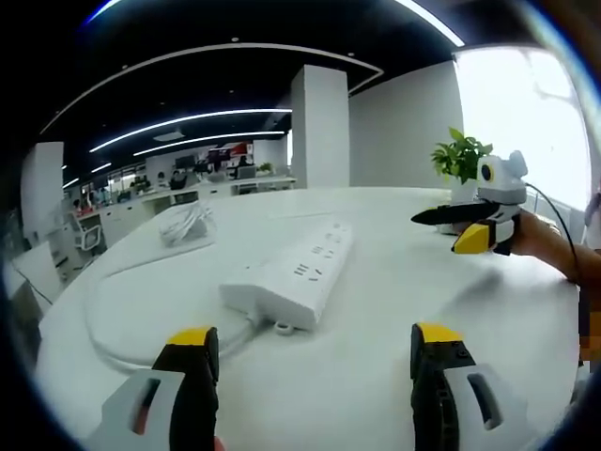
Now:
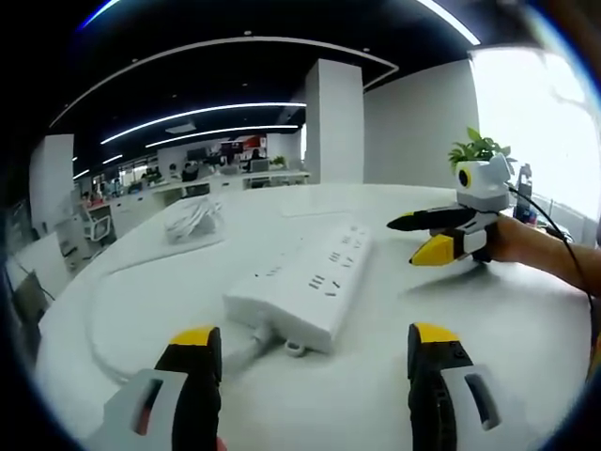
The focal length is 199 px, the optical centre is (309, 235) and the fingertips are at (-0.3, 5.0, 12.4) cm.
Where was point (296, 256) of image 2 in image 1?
[283, 251]
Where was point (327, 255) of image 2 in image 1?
[310, 248]
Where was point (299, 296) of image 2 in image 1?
[286, 281]
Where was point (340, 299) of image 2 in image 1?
[322, 283]
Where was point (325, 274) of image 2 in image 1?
[309, 264]
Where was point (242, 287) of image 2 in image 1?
[235, 278]
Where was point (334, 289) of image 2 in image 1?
[317, 275]
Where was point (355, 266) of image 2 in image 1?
[336, 257]
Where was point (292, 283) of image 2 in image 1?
[280, 271]
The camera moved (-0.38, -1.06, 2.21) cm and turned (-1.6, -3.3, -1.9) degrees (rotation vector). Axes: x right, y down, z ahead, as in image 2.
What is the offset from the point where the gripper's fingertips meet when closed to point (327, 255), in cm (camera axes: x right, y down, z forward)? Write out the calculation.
Match in image 1: (310, 248)
Lens distortion: small
Without the rotation = (310, 248) rotated by (1.6, 3.3, 1.9) degrees = (321, 243)
Shift in y = 243 − 255 = -12 px
Pixels from centre = 243 − 235 = 8 px
Depth = (focal length × move down − pixels from centre × move ahead) ÷ shift = (199 × (-1.06) − 8 × 2.21) ÷ (-12) = (-210.94 − 17.68) ÷ (-12) = -228.62 ÷ (-12) = 19.1 cm
Right of the camera = (x − centre x) × depth ÷ focal length = (327 − 309) × 19.1 ÷ 199 = 1.7 cm
Down from the camera = (y − centre y) × depth ÷ focal length = (255 − 235) × 19.1 ÷ 199 = 1.9 cm
From the fingertips = (right, down, depth) − fingertips = (1.7, 1.9, 19.1) − (-0.3, 5.0, 12.4) = (2.0, -3.1, 6.7) cm
Between the fingers? no
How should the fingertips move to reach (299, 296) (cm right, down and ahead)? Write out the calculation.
Match in image 1: (286, 281)
Lens distortion: small
Without the rotation = (286, 281) rotated by (1.6, 3.3, 1.9) degrees = (296, 274)
Shift in y = 274 − 296 = -22 px
Pixels from centre = 274 − 235 = 39 px
Depth = (focal length × move down − pixels from centre × move ahead) ÷ shift = (199 × (-1.06) − 39 × 2.21) ÷ (-22) = (-210.94 − 86.19) ÷ (-22) = -297.13 ÷ (-22) = 13.5 cm
Right of the camera ≈ -0.7 cm
Down from the camera ≈ 4.3 cm
From the fingertips = (right, down, depth) − fingertips = (-0.7, 4.3, 13.5) − (-0.3, 5.0, 12.4) = (-0.4, -0.7, 1.1) cm
Between the fingers? maybe
